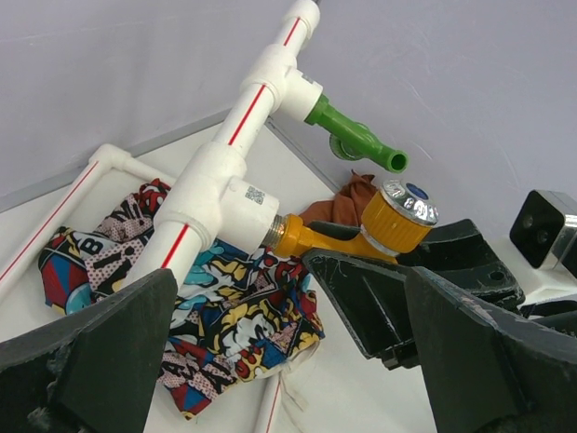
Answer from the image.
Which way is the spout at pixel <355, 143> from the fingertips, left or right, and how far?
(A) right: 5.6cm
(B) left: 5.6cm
A
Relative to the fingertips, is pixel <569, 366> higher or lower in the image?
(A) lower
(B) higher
A
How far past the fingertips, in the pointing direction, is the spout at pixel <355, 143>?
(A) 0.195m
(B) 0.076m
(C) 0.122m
A
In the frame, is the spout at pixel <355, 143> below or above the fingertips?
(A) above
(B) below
A
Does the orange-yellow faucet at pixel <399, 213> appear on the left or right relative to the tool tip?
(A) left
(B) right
B
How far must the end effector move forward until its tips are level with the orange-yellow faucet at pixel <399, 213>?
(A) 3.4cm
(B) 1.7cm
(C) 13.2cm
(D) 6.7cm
D
